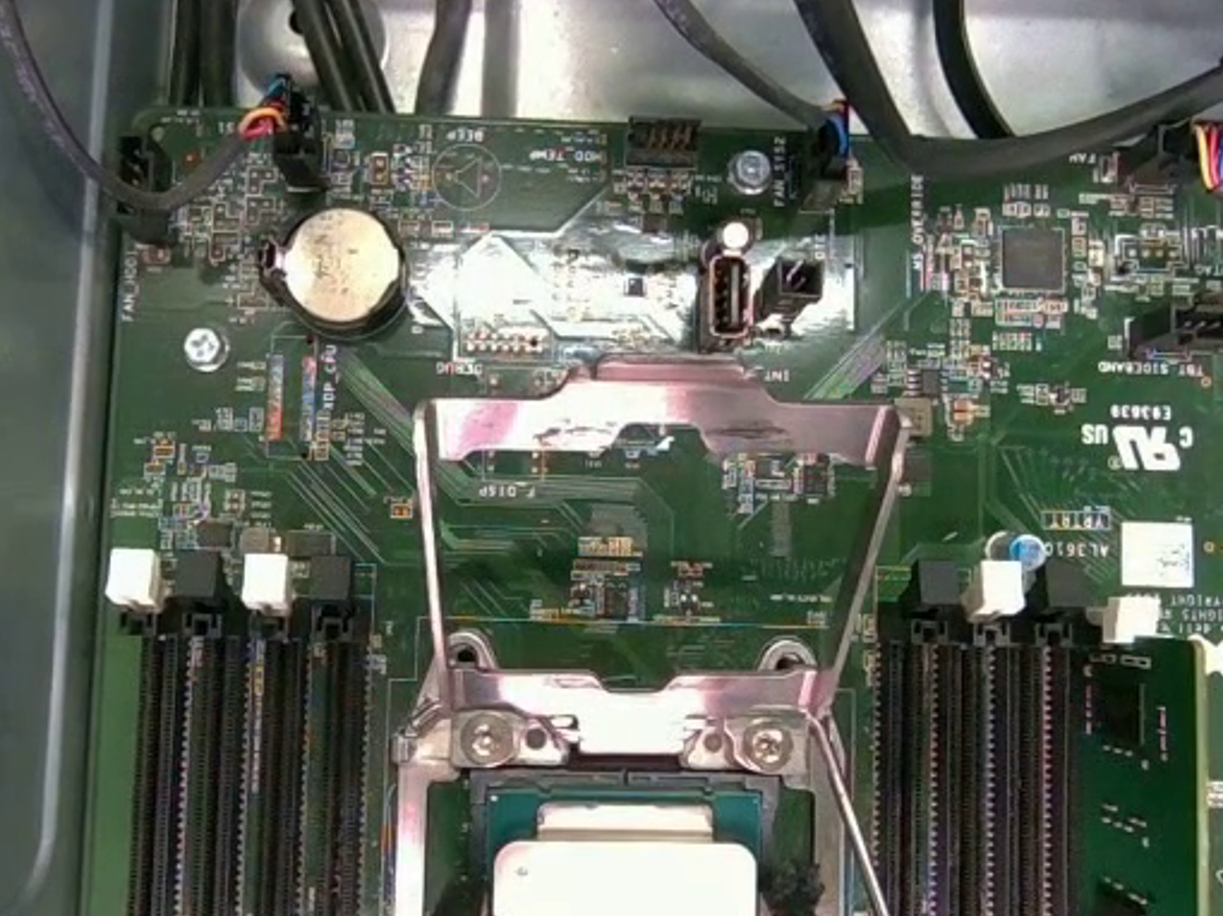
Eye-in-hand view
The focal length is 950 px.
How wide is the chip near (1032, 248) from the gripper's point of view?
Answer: About 1.1 centimetres
